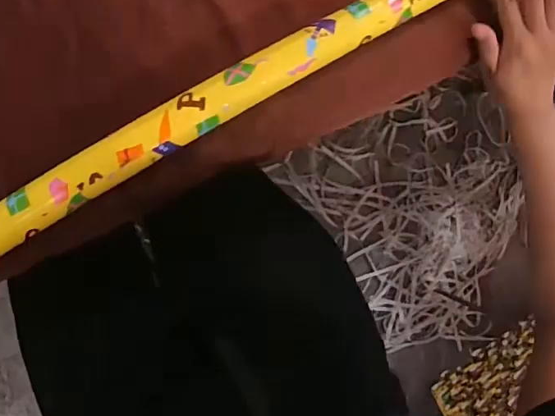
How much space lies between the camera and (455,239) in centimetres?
116.0

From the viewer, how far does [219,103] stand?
31.1cm

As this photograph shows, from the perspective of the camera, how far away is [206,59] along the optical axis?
1.110 ft

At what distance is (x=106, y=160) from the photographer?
298 millimetres

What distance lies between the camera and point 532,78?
37.0 centimetres

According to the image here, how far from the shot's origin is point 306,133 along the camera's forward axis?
363 millimetres

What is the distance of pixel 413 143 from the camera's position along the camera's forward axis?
3.894ft
